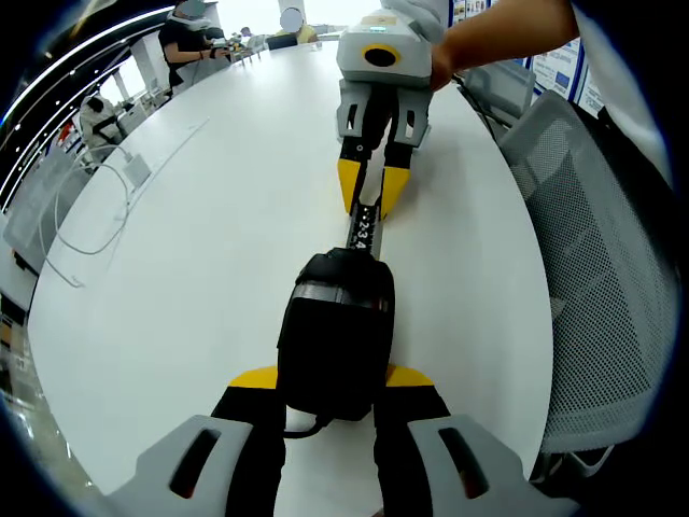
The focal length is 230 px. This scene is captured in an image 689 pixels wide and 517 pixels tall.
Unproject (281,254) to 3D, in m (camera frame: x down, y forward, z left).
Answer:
(-0.007, 0.198, 0.052)

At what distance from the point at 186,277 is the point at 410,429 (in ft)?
0.74

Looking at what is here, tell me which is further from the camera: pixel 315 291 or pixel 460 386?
pixel 460 386

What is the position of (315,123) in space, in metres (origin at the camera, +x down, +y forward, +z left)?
(-0.221, 0.313, 0.038)

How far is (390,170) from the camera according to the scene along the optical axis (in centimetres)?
18.1

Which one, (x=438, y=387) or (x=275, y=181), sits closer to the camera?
(x=438, y=387)

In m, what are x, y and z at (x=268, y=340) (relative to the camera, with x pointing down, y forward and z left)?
(0.060, 0.162, 0.055)

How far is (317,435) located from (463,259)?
189 mm

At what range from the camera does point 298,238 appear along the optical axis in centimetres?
20.5

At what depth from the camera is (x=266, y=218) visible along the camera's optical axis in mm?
220

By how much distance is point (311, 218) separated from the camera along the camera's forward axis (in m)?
0.22

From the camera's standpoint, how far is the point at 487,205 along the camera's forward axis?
0.22 m

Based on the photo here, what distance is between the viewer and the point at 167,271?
0.20m

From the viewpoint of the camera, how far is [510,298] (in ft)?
0.54

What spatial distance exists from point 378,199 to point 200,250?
188 millimetres

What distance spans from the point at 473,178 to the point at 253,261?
0.889ft

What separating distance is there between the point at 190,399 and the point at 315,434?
0.11 meters

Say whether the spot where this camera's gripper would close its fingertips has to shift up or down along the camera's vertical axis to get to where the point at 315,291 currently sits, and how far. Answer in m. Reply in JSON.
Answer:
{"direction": "up", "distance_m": 0.049}

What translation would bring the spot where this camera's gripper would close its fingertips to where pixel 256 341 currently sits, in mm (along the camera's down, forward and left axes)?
(3, 47, 68)

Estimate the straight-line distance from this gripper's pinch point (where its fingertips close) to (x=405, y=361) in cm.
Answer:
5.9

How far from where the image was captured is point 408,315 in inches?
6.58

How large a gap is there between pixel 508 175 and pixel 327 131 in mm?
274

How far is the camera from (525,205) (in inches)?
8.63

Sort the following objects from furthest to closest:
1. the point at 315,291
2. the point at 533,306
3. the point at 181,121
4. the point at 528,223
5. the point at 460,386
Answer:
the point at 181,121, the point at 528,223, the point at 533,306, the point at 460,386, the point at 315,291

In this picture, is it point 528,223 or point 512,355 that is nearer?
point 512,355

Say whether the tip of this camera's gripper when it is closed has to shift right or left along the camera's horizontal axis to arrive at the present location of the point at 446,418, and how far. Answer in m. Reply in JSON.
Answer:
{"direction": "right", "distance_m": 0.035}

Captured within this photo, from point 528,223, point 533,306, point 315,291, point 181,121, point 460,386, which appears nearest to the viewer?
point 315,291
